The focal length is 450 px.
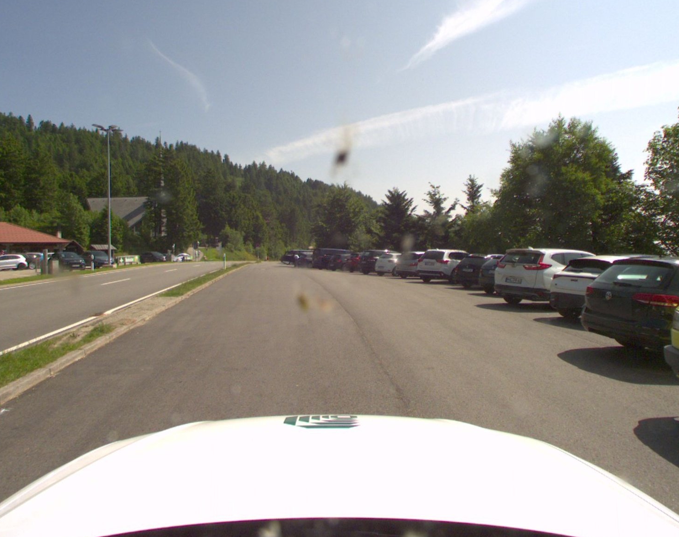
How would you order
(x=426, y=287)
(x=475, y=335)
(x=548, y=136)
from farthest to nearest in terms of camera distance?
(x=548, y=136) > (x=426, y=287) > (x=475, y=335)

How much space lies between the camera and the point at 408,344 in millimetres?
7248

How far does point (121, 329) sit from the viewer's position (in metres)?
7.95

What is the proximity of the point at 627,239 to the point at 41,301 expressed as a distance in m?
27.2

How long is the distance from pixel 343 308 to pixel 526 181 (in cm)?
1712

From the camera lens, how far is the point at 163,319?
9.55m

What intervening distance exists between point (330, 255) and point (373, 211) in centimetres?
1353

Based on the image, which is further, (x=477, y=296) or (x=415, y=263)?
(x=415, y=263)

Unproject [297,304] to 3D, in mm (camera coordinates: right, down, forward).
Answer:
(-1177, 955, 12321)

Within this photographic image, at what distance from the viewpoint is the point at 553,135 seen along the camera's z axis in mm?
24065

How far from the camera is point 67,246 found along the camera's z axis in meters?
65.5

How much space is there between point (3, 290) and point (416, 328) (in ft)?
55.1

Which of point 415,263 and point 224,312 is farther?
point 415,263

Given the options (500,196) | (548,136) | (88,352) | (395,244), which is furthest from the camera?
(395,244)

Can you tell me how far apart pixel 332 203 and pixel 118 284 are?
109 feet

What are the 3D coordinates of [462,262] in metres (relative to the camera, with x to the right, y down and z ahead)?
(5.14, -0.29, 19.30)

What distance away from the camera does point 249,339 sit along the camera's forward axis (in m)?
7.48

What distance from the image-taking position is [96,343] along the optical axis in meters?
6.78

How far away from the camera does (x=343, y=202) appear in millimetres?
51027

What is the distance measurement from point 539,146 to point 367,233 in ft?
89.9

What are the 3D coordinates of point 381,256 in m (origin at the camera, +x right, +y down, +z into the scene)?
(2.63, -0.79, 29.20)

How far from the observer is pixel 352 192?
49994mm

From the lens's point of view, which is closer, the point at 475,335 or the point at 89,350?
the point at 89,350
